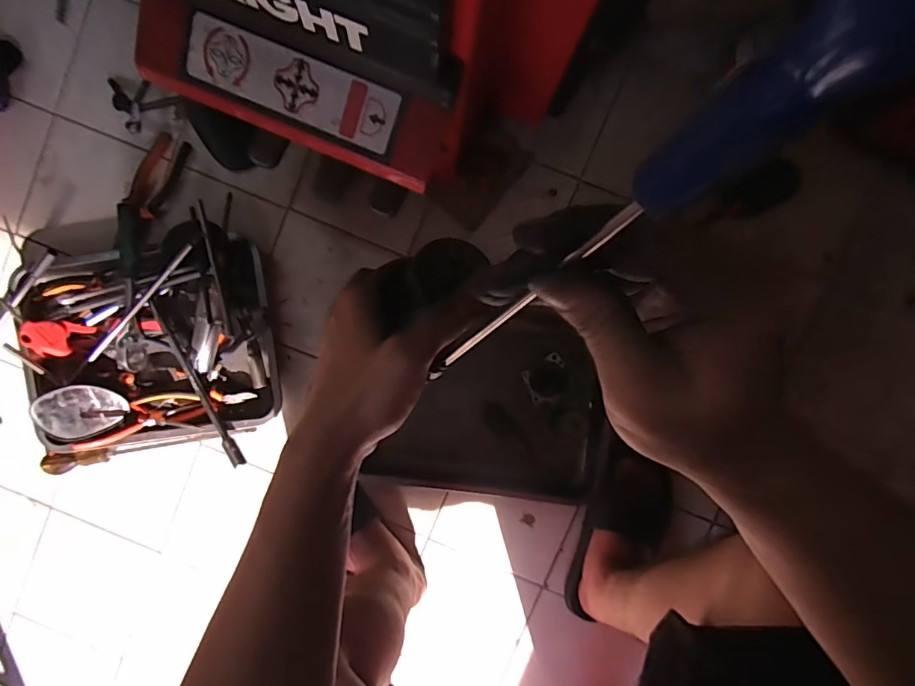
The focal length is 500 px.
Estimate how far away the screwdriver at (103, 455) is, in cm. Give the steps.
Edges: (41, 459), (241, 451)
Physical span parallel to the image plane: about 32.1 cm
Span in the image = sqrt((241 - 41)^2 + (459 - 451)^2) = 200 px
Depth = focal length * physical span / span in the image = 500 * 32.1 / 200 = 80.2 cm
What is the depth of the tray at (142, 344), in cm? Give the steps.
Edges: (20, 353), (270, 305)
Physical span parallel to the image plane: about 39.5 cm
Span in the image = sqrt((270 - 20)^2 + (353 - 305)^2) = 255 px
Depth = focal length * physical span / span in the image = 500 * 39.5 / 255 = 77.5 cm
